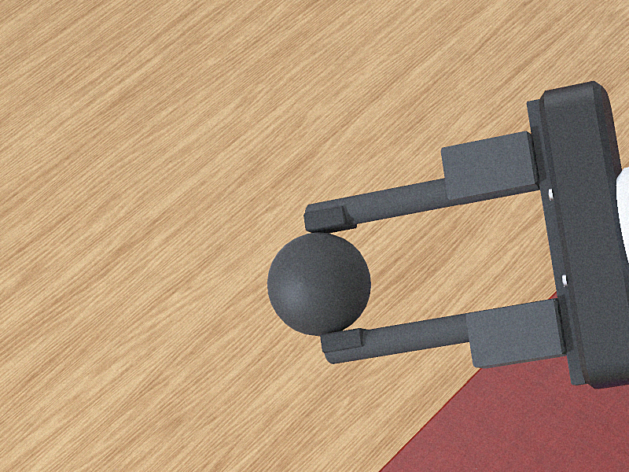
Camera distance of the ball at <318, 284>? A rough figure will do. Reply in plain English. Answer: It's 0.7m away.
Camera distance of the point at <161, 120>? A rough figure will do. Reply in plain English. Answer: It's 2.2m away.
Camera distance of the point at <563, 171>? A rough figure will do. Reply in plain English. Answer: It's 0.6m away.
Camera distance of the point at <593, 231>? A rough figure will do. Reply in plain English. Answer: It's 0.6m away.
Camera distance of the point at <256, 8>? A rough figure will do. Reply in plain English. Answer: It's 2.3m away.
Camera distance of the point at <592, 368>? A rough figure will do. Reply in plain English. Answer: It's 0.6m away.
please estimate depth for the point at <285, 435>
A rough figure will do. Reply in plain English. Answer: Roughly 1.8m.
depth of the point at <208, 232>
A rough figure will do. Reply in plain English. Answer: 2.0m.
